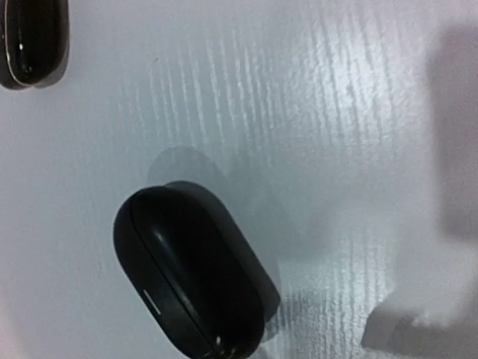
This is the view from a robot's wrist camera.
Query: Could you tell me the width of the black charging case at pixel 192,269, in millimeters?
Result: Approximately 40 mm
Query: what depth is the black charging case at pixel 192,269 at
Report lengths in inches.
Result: Approximately 4.0 in
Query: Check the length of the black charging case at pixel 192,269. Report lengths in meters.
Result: Approximately 0.063 m
